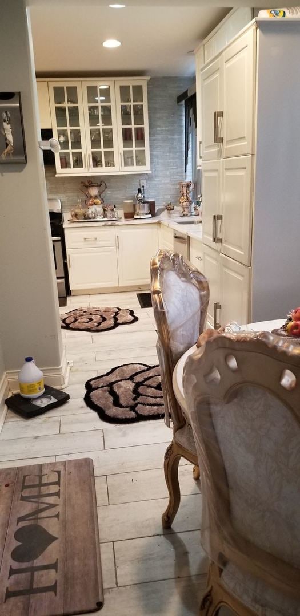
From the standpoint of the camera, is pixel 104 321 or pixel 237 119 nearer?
pixel 237 119

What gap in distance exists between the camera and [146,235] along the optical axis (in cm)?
523

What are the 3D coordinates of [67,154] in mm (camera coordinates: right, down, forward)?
(-935, -1749, 5184)

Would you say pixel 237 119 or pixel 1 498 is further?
pixel 237 119

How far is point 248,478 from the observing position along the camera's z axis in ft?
2.79

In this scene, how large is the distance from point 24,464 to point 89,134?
3999mm

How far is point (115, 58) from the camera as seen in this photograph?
4527 mm

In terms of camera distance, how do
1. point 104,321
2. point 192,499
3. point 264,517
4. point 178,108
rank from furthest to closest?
point 178,108
point 104,321
point 192,499
point 264,517

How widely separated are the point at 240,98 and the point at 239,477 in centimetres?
224

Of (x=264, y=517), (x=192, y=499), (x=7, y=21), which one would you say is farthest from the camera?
(x=7, y=21)

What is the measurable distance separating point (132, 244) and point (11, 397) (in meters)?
2.80

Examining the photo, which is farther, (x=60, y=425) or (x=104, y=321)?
(x=104, y=321)

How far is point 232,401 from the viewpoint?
0.79 meters

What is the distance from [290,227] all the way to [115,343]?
1812mm

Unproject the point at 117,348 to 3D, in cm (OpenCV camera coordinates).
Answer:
(-26, 33, 364)

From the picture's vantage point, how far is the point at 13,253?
8.95 feet

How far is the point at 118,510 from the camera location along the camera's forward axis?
1.88 meters

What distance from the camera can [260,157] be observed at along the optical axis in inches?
93.3

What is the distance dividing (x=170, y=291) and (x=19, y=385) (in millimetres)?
1568

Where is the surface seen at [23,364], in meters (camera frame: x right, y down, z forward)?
(-0.81, 0.36, 2.93)

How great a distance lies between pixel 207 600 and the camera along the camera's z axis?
3.67 ft

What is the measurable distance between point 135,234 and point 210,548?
4.42 meters

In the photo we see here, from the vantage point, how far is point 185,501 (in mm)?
1922
